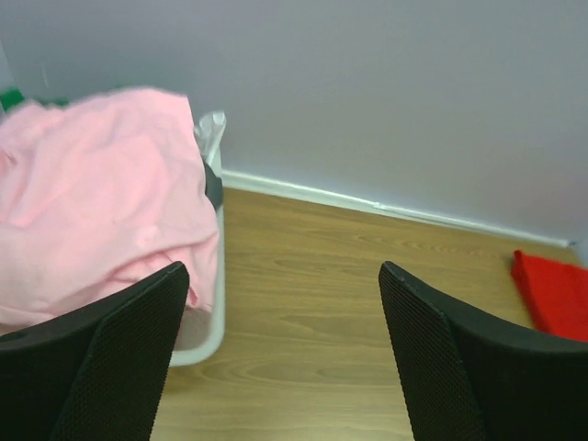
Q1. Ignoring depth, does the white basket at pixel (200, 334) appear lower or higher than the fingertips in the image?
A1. Lower

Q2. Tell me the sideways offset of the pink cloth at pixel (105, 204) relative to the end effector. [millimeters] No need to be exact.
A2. 167 mm left

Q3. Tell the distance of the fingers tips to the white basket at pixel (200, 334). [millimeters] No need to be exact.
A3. Around 257 mm

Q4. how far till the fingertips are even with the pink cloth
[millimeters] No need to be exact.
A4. Around 142 mm

